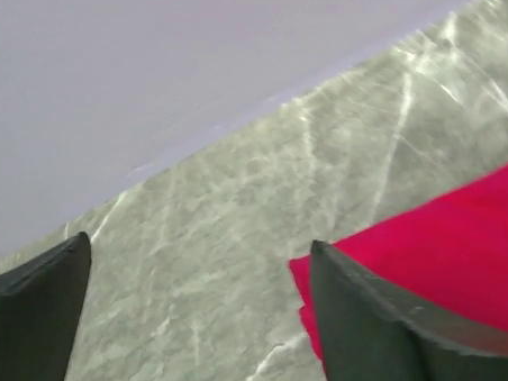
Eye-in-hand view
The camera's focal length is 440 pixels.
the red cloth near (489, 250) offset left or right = right 12.8 cm
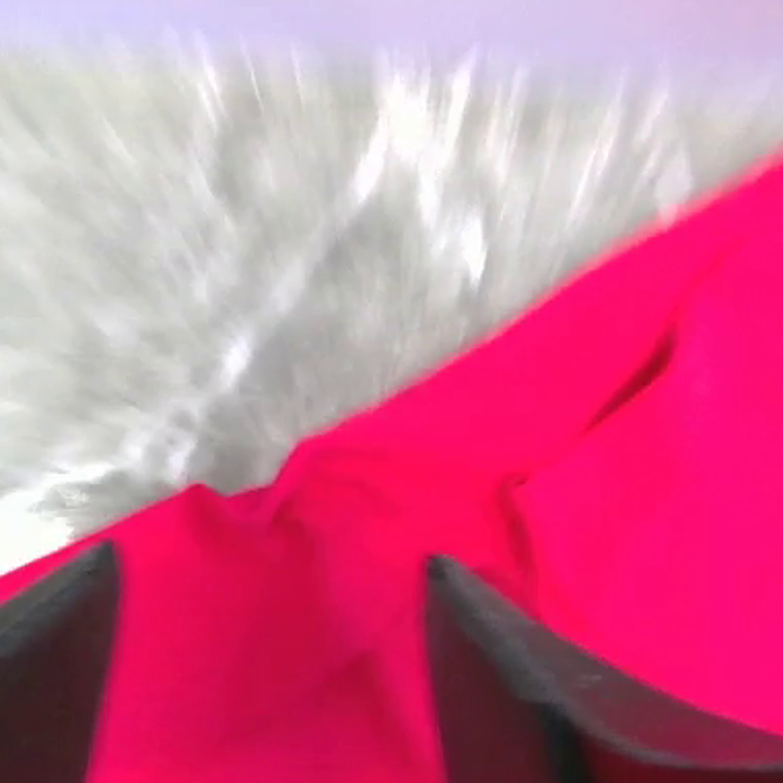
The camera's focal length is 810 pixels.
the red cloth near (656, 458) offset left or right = right 14.2 cm
